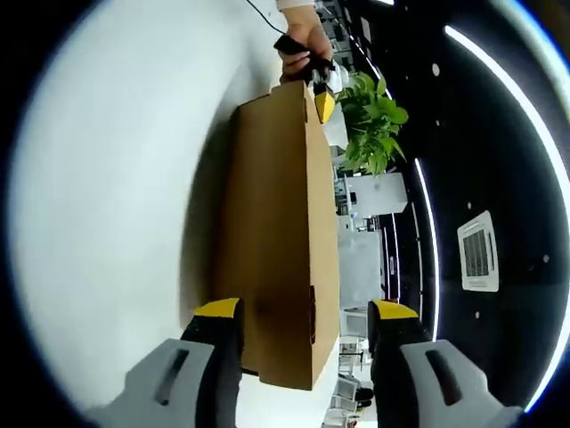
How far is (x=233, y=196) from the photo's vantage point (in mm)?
162

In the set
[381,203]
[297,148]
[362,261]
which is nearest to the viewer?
[297,148]

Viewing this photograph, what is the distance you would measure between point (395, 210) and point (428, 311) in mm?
2910

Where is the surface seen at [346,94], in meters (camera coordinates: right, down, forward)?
(0.159, -0.411, 0.510)

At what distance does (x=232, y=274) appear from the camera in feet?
0.45

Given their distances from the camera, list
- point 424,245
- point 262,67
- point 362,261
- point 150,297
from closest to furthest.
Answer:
point 150,297, point 262,67, point 362,261, point 424,245

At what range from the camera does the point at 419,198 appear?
13.274 feet

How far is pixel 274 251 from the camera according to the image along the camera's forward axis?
4.93 inches

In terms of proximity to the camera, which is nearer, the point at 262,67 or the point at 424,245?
the point at 262,67

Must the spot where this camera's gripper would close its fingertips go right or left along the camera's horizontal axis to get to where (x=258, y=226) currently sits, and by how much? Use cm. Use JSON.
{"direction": "left", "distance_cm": 4.0}

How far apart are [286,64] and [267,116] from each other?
0.16 metres

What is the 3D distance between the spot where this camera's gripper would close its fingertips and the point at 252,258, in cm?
5.2

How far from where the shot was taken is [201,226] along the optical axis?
0.15m

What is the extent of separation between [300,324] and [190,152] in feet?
0.53

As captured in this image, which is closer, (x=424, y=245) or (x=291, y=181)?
(x=291, y=181)

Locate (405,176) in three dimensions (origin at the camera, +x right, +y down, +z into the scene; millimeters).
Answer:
(2972, -1163, 4500)

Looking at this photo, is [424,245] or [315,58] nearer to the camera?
[315,58]

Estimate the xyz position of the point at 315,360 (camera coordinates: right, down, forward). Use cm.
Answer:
(1.2, 9.5, 10.0)

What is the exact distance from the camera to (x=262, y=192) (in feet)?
0.48

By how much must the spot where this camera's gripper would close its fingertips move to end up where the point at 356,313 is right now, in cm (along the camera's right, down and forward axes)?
(82.6, 128.7, 222.6)

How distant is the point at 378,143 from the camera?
52.8cm

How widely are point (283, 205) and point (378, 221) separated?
5663mm

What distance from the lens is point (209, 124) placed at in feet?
0.53

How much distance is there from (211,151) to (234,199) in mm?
60

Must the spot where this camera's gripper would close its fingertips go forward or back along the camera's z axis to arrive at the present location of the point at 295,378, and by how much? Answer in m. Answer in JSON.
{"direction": "back", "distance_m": 0.037}

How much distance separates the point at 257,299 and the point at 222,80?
246 mm

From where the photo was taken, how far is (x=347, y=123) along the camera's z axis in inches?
20.94
